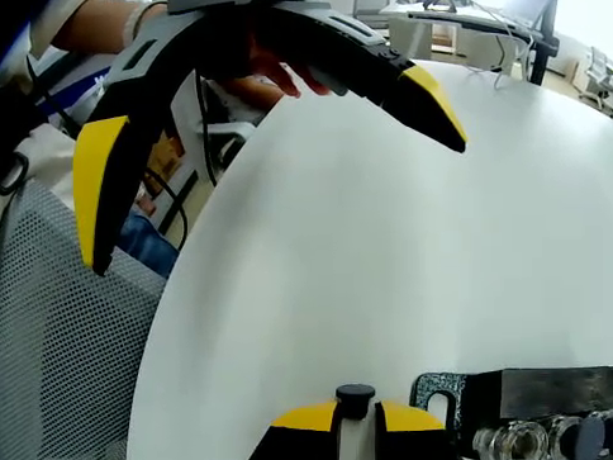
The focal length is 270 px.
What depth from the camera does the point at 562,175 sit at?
0.173 meters

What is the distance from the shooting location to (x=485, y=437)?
6.0 cm

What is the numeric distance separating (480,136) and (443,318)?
20.5 centimetres

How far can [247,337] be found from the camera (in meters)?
0.148

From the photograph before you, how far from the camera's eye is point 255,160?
0.853 ft

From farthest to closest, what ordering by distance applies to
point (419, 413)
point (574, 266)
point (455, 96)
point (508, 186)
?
point (455, 96), point (508, 186), point (574, 266), point (419, 413)

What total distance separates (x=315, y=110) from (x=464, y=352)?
0.960 ft

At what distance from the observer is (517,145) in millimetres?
208

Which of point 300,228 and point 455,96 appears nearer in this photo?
point 300,228

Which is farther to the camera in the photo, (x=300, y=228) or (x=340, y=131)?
(x=340, y=131)

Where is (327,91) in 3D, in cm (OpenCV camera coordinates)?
(1.0, -9.3, 16.3)

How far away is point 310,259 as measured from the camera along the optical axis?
17.2cm

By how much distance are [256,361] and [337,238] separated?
0.093m

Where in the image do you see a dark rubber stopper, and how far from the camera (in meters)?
(356, 398), 0.103 meters

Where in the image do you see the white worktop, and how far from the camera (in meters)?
(438, 260), 0.150 meters

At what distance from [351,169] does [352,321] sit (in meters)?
0.129

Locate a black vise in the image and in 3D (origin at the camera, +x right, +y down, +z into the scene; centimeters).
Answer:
[552,392], at (9.3, 5.9, 5.5)

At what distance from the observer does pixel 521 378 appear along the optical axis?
0.212 feet

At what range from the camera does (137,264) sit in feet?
0.610

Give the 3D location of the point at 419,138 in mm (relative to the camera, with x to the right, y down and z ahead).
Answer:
(104, -91, 231)
